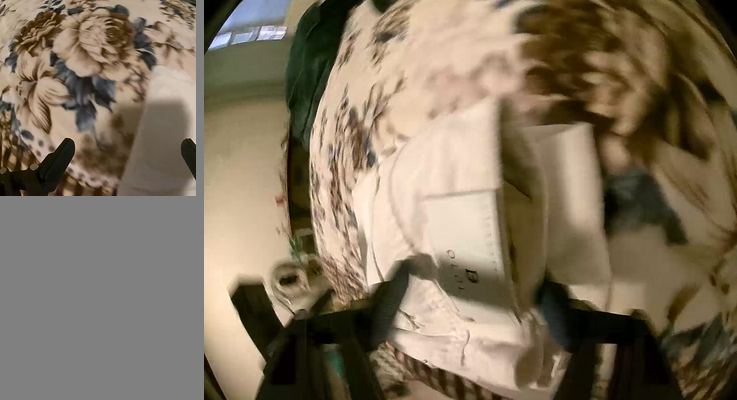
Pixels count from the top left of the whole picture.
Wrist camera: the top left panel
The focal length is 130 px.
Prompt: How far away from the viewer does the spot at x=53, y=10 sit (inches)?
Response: The camera is 10.3 inches from the spot at x=53, y=10.

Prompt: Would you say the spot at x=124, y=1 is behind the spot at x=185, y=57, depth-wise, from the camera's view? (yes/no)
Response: yes

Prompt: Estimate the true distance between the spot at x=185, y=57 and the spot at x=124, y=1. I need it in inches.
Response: It comes to 8.4 inches.

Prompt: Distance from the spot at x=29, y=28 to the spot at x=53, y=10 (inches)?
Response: I'd say 2.9 inches.

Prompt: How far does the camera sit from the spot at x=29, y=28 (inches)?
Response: 9.8 inches or so.

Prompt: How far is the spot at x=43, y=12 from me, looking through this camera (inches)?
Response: It's 10.4 inches away.

